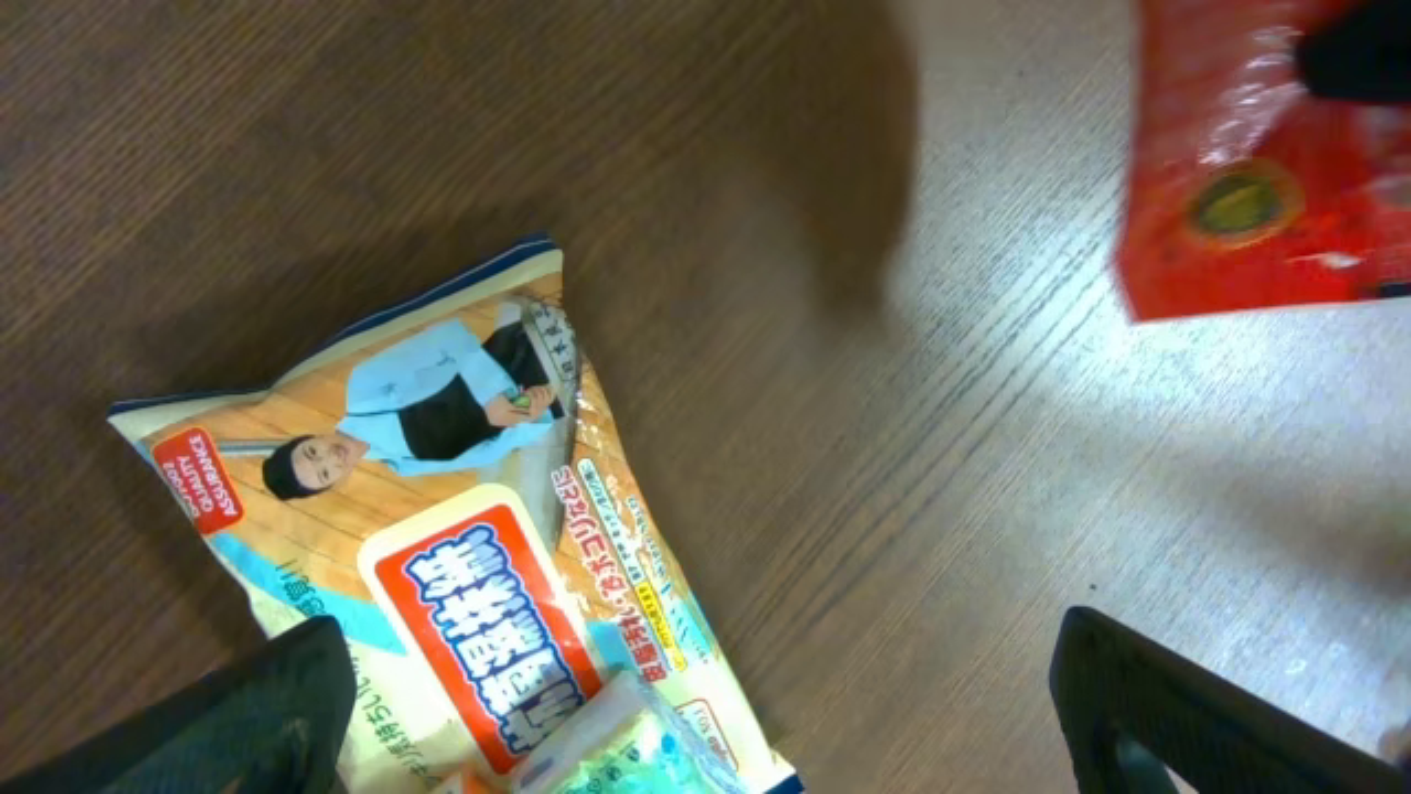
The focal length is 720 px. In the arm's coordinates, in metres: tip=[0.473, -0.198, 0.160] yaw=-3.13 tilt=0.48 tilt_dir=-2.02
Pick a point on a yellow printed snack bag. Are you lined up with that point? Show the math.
Yellow printed snack bag: at (444, 530)
Going straight down, the gripper lands at: (608, 493)
Gap right in the picture ≈ -0.048 m
Gap up in the picture ≈ -0.010 m
Picture right, in the arm's axes = (cos(yaw), sin(yaw)) = (cos(-3.13), sin(-3.13)) = (-1.000, -0.012)
Picture up, in the arm's axes = (-sin(yaw), cos(yaw)) = (0.012, -1.000)
Move = gap right × picture right + gap up × picture up = -0.048 × (-1.000, -0.012) + (-0.010) × (0.012, -1.000) = (0.048, 0.011) m
New position = tip + move = (0.473, -0.198) + (0.048, 0.011) = (0.521, -0.187) m
Distance to move = √(0.048² + 0.011²) = 0.049 m
Lined up (within 0.02 m)? 0.049 ≥ 0.02, so no
